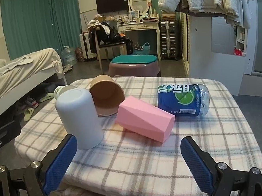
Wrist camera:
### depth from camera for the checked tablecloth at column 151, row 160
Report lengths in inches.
Roughly 8.1 inches.

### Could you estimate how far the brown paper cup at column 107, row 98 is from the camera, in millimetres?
About 381 millimetres from the camera.

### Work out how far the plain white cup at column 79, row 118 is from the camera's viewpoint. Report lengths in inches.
Depth: 8.2 inches.

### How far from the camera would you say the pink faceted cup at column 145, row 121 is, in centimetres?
Looks like 22.5 centimetres.

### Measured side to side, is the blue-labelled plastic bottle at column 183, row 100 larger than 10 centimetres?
No.

